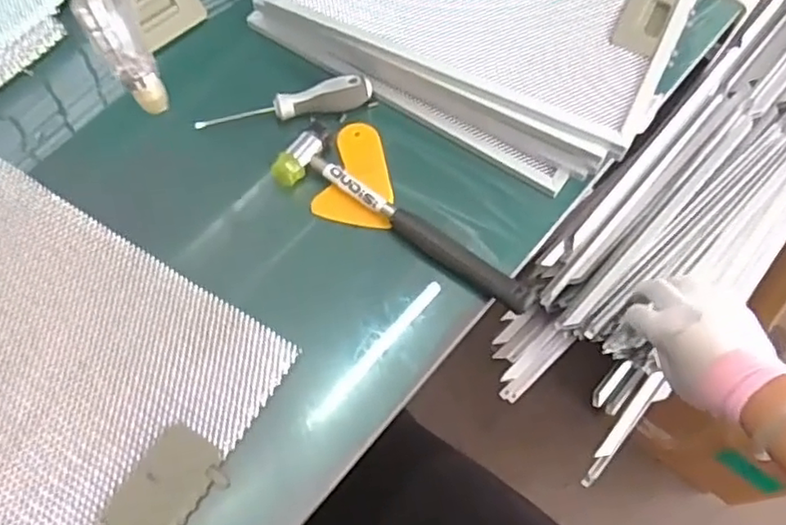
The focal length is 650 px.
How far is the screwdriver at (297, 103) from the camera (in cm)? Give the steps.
Edges: (197, 130), (372, 86)
Physical size parallel to the image plane: about 15.9 cm
Size in pixels = sqrt((372 - 197)^2 + (130 - 86)^2) = 180 px
Depth = focal length * physical size / size in pixels = 650 * 15.9 / 180 = 57.4 cm
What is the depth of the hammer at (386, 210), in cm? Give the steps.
Edges: (292, 142), (519, 315)
Physical size parallel to the image plane: about 23.7 cm
Size in pixels = sqrt((519 - 292)^2 + (315 - 142)^2) = 285 px
Depth = focal length * physical size / size in pixels = 650 * 23.7 / 285 = 54.1 cm
